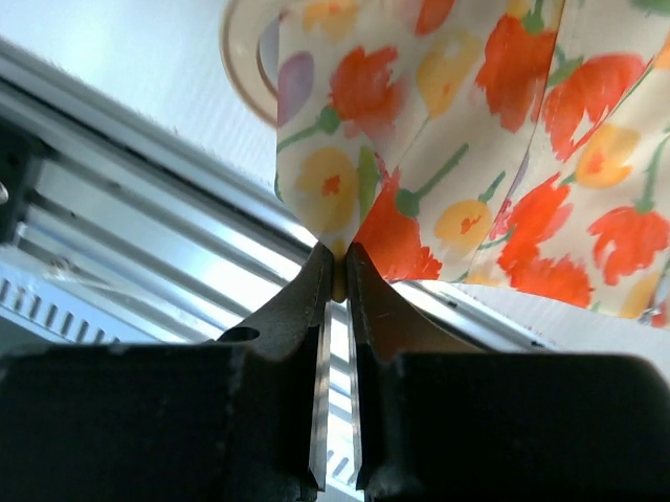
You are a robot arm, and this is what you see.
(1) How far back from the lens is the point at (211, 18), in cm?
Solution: 22.8 cm.
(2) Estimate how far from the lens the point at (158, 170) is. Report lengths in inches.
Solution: 9.6 in.
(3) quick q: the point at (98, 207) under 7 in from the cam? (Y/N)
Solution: N.
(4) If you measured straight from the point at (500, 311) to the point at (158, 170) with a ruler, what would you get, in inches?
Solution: 8.7 in.
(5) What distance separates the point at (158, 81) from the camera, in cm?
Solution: 23.5 cm.
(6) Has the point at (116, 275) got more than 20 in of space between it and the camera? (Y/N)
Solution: N.
